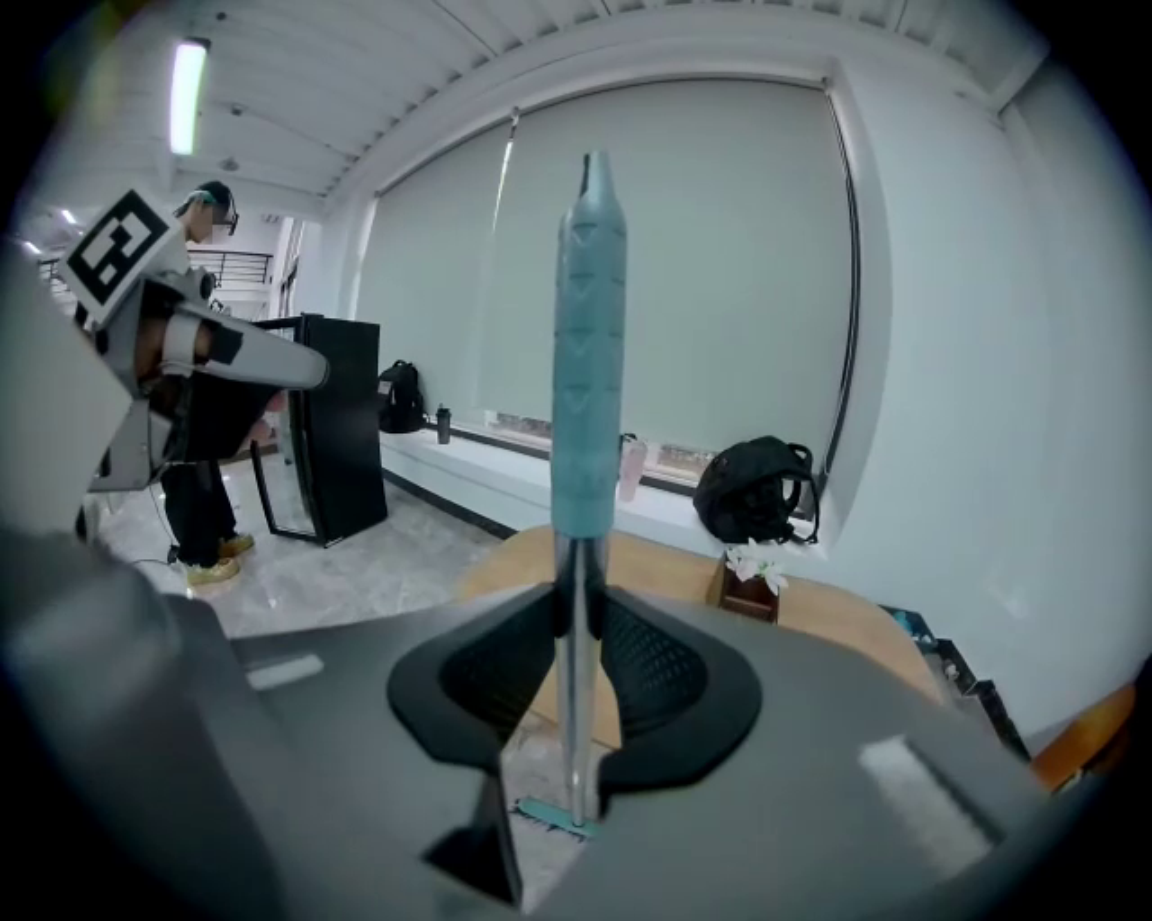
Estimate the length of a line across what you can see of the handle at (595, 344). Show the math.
Physical span ≈ 2.1 cm
Edge pixels: (554, 343), (622, 345)
Span in pixels = √((622 − 554)² + (345 − 343)²) = 68 px
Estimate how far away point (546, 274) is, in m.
1.148
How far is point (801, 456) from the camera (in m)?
0.795
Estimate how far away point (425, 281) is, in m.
1.480
